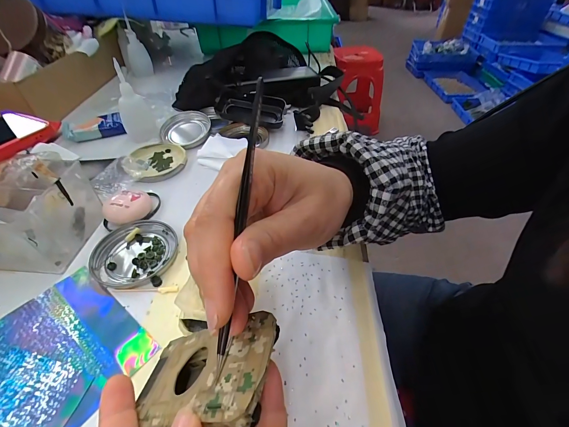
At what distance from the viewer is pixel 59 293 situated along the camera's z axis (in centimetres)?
25.2

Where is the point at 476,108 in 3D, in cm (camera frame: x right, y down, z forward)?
(146.4, -79.9, 213.2)

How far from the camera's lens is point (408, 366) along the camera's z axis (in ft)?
1.291

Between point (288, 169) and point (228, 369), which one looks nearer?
point (228, 369)

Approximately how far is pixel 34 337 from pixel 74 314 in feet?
0.093

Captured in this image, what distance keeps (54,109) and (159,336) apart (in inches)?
23.10

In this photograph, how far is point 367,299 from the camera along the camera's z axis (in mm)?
251

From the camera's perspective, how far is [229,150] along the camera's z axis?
39.6 cm

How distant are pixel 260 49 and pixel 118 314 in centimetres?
54.7

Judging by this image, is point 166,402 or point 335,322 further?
point 335,322

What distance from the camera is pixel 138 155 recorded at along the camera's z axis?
0.404 metres

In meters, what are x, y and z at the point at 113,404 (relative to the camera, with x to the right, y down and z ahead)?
(-0.087, 0.097, 0.142)

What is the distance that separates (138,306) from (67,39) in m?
0.547

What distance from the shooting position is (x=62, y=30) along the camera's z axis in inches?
20.26

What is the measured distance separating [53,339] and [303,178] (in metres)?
0.239

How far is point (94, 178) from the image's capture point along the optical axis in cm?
35.5

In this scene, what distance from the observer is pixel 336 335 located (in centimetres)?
22.8

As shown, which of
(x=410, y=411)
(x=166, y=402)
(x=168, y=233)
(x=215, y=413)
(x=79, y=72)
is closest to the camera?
(x=215, y=413)

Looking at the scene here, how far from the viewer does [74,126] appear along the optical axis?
44.2 centimetres

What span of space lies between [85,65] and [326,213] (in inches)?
23.96

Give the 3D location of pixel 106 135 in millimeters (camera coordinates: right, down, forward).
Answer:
(-279, -123, 440)

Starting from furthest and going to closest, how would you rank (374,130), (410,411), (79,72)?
1. (374,130)
2. (79,72)
3. (410,411)
